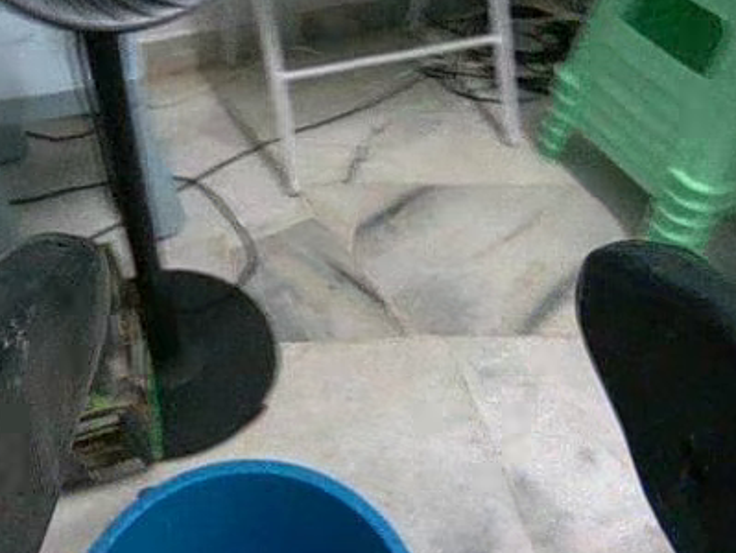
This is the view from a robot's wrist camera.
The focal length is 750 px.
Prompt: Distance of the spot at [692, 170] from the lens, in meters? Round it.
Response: 1.04

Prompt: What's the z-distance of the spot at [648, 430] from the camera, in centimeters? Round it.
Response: 9

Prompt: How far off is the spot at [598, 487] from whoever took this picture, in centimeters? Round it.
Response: 91

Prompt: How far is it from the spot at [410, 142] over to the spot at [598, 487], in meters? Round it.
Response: 0.64

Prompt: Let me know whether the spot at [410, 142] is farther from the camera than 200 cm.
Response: No

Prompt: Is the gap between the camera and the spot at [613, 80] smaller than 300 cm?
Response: Yes

